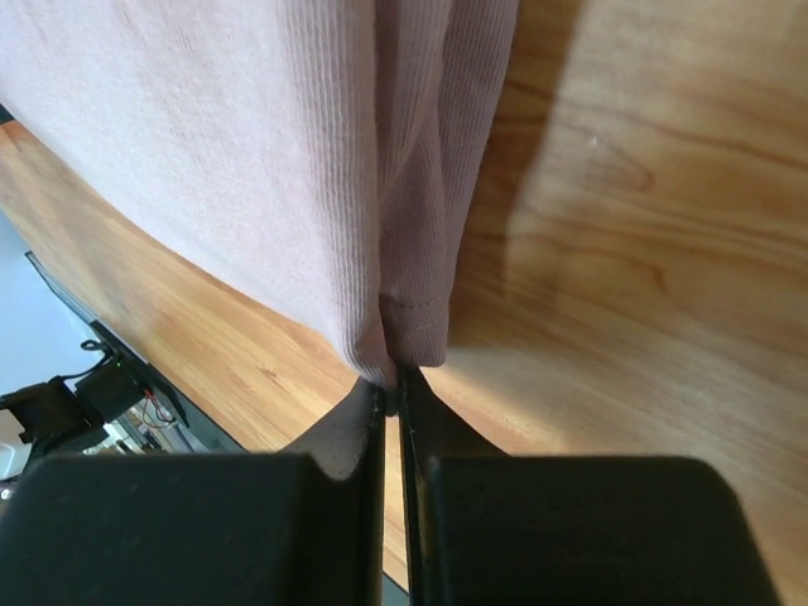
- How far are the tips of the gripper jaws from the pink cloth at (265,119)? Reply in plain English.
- The pink cloth at (265,119) is located 7.9 centimetres from the end effector's fingertips.
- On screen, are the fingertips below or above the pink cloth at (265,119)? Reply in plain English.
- The fingertips appear below the pink cloth at (265,119) in the photo.
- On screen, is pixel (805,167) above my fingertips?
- Yes.
